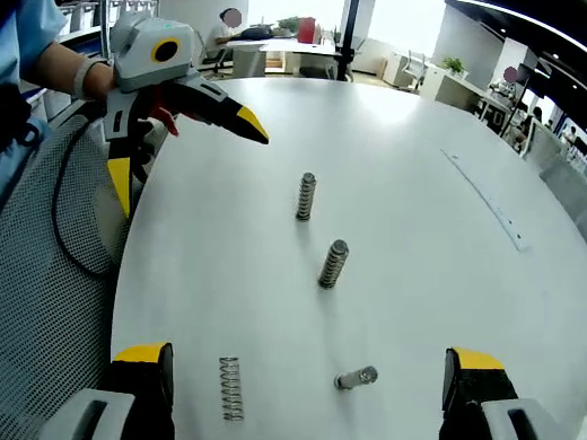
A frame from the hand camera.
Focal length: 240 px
the spot at (283, 371) depth (from camera)	16.2 centimeters
the bare pin at (357, 379) z distance from camera	12.1 centimeters
farther-by the spot at (388, 58) vs the loose spring at (229, 388)	342.4 centimeters
